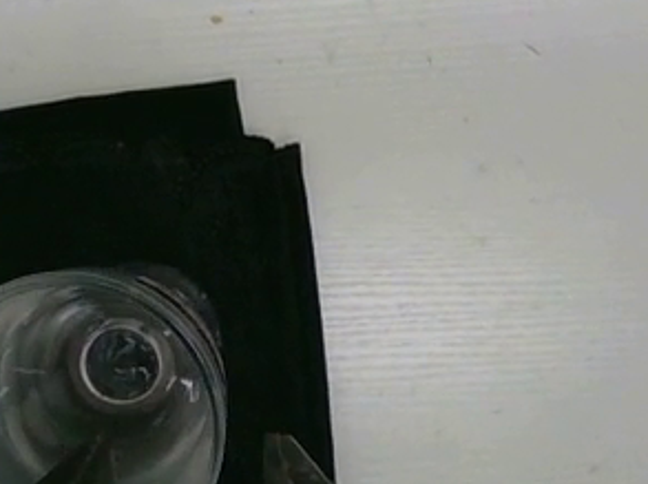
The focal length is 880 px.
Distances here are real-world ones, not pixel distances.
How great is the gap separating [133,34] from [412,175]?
13.6cm

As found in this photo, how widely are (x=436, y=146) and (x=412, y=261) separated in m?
0.052

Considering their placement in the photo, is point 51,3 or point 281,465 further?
point 51,3

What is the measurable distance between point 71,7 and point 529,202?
0.712ft

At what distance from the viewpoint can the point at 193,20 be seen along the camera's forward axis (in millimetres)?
389

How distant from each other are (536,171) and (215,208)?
144 millimetres

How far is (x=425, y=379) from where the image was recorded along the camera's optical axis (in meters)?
0.381

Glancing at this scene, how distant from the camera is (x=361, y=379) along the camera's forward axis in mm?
376

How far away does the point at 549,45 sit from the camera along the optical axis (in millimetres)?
414

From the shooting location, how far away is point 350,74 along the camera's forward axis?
39.7 centimetres

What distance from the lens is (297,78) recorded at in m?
0.392

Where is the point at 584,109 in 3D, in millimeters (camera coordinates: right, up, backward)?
(114, 58, -412)

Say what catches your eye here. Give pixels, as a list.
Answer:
- glass (38, 427)

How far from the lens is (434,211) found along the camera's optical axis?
39.4 cm

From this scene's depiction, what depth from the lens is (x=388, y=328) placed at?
382 millimetres

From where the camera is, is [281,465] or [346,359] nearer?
[281,465]

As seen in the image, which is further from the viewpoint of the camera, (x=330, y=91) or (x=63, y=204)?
(x=330, y=91)

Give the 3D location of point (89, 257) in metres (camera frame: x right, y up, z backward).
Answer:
(-0.097, -0.006, -0.356)
